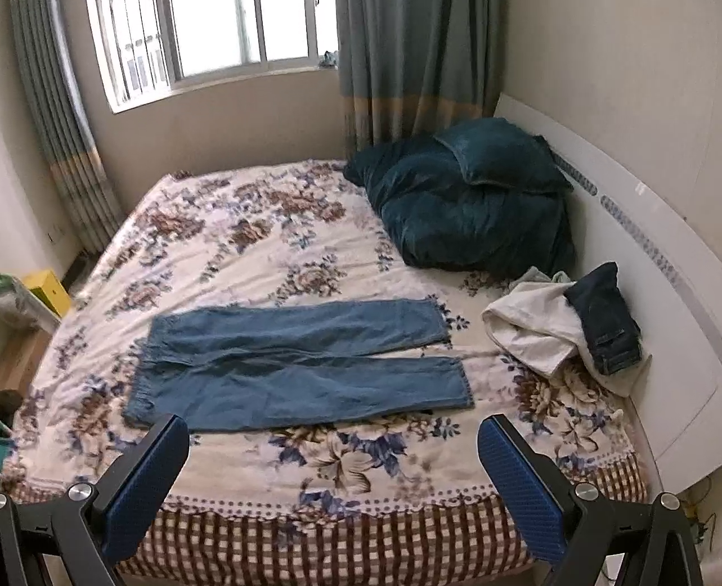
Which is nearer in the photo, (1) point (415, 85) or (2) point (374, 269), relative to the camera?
(2) point (374, 269)

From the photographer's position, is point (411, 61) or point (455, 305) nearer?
point (455, 305)

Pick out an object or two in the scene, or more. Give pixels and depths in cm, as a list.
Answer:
- floral bedspread [364,459]: 64.1 cm

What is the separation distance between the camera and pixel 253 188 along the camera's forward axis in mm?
1456

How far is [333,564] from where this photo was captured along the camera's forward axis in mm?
472

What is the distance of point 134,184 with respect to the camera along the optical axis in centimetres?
175.8

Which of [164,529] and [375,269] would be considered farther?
[375,269]

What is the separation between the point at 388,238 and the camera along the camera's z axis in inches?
47.02

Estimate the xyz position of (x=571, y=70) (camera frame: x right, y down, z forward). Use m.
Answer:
(0.837, -0.882, 0.963)

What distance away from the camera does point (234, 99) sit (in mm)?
1529

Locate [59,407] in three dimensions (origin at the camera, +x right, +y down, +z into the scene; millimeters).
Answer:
(-814, 297, 638)

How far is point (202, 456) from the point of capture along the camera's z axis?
23.92 inches

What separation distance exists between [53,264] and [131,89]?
4.065 feet

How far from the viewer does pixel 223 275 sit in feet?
3.37

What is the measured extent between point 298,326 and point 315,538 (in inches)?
20.83

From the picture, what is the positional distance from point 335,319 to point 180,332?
0.43 meters

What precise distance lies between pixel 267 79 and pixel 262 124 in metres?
0.26

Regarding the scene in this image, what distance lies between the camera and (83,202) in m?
1.65
